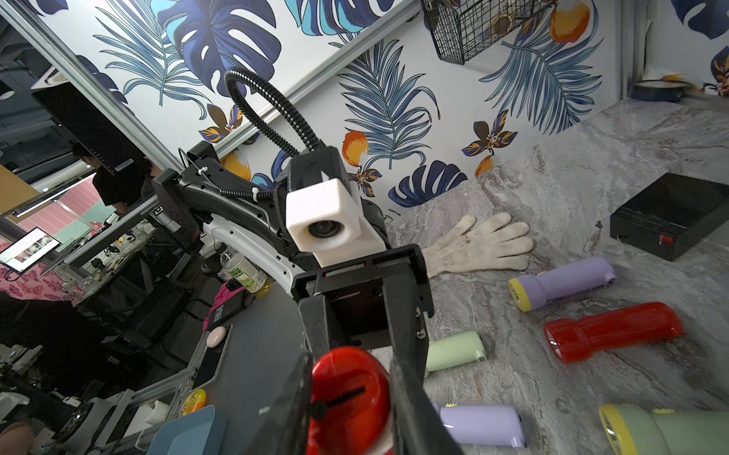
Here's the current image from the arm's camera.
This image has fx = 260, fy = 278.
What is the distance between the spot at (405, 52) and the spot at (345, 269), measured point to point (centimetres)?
Roughly 56.5 centimetres in a straight line.

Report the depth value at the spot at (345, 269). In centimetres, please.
The camera is 17.9 centimetres from the spot at (345, 269).

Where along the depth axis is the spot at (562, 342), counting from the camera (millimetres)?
Looks like 307 millimetres.

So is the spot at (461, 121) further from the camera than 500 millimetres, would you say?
Yes.

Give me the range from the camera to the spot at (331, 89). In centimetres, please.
About 60.9 centimetres from the camera.

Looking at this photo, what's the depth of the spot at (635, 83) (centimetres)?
About 54.8 centimetres.

